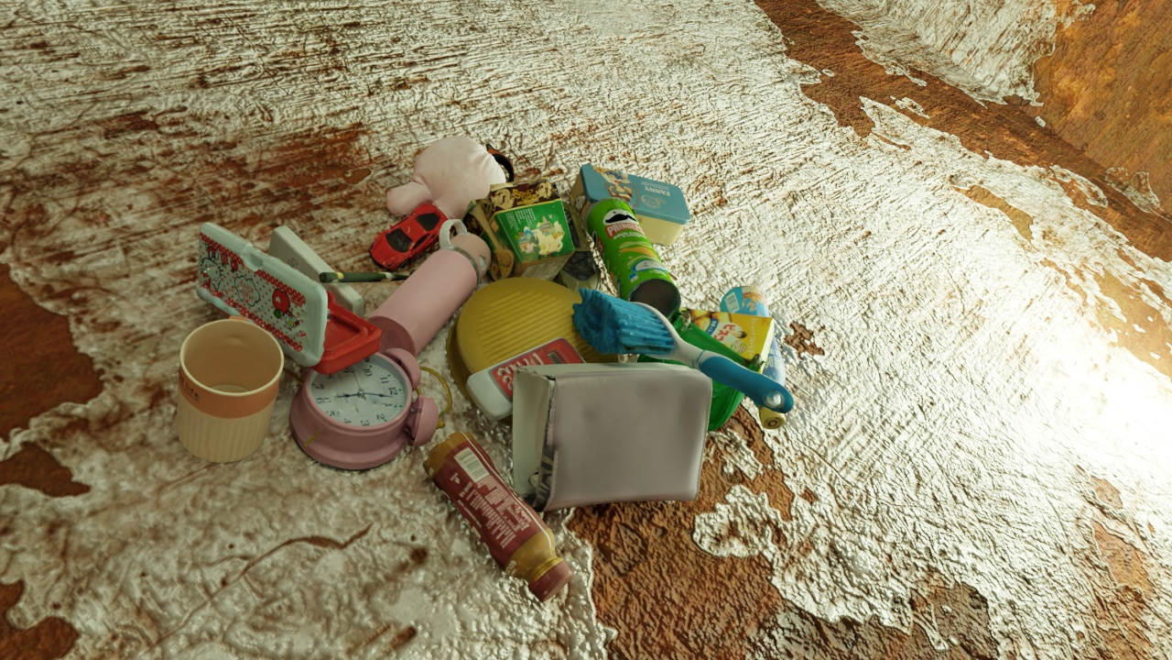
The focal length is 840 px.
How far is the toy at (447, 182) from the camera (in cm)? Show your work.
Opposite edges: (397, 216), (484, 146)
Actual size parallel to the image plane ≈ 14.6 cm
Size in the image = √((484 − 397)² + (216 − 146)²) = 112 px
Distance from the camera = focal length × actual size ÷ size in the image = 840 × 14.6 ÷ 112 = 109.5 cm
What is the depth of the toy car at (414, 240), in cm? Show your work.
Opposite edges: (375, 262), (444, 213)
Actual size parallel to the image plane ≈ 10.2 cm
Size in the image = √((444 − 375)² + (262 − 213)²) = 85 px
Distance from the camera = focal length × actual size ÷ size in the image = 840 × 10.2 ÷ 85 = 100.8 cm
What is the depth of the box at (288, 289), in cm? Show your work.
Opposite edges: (199, 232), (377, 351)
Actual size parallel to the image plane ≈ 20.6 cm
Size in the image = √((377 − 199)² + (351 − 232)²) = 214 px
Distance from the camera = focal length × actual size ÷ size in the image = 840 × 20.6 ÷ 214 = 80.9 cm
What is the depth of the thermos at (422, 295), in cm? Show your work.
Opposite edges: (474, 234), (381, 351)
Actual size parallel to the image plane ≈ 16.8 cm
Size in the image = √((474 − 381)² + (351 − 234)²) = 149 px
Distance from the camera = focal length × actual size ÷ size in the image = 840 × 16.8 ÷ 149 = 94.7 cm
